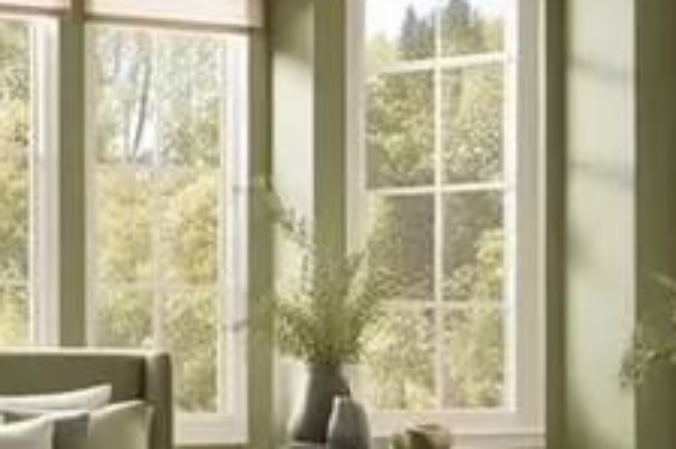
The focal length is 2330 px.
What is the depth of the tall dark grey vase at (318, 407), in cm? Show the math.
Edges: (330, 363), (309, 443)
True size ~ 28.4 cm
Size in the image = sqrt((330 - 309)**2 + (443 - 363)**2) = 83 px
Distance from the camera = focal length * true size / size in the image = 2330 * 28.4 / 83 = 797.3 cm
